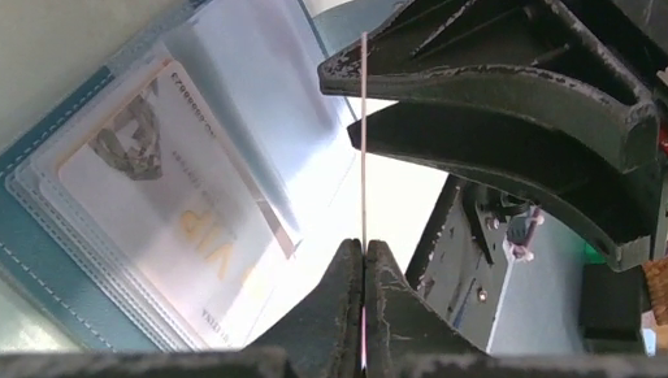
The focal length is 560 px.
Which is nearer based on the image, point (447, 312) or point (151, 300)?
point (151, 300)

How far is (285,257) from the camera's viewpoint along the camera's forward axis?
8.56 inches

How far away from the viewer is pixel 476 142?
0.211 meters

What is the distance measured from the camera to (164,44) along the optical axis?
0.171 metres

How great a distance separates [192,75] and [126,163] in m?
0.039

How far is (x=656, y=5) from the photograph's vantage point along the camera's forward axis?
0.151 meters

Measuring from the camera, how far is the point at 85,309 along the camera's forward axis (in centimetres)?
14.9

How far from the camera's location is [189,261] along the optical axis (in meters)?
0.173

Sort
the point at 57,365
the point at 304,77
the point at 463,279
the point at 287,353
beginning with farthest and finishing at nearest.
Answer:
the point at 463,279, the point at 304,77, the point at 287,353, the point at 57,365

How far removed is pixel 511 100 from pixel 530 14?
33 millimetres

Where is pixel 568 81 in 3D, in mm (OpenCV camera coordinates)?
(63, -29, 145)

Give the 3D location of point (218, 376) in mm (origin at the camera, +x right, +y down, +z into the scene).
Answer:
(-7, 11, 33)

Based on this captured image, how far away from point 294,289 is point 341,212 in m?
0.050

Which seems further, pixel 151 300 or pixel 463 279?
pixel 463 279

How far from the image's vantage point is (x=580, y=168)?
18.9 centimetres

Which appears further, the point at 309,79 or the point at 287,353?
the point at 309,79

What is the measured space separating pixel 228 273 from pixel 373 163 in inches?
5.10

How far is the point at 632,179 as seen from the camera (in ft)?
0.563

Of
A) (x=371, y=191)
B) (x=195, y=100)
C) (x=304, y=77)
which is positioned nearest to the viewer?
(x=195, y=100)

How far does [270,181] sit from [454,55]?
0.265 feet

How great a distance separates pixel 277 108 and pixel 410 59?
56mm

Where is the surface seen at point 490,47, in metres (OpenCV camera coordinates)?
(0.052, -0.047, 0.180)

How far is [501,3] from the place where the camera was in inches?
7.13
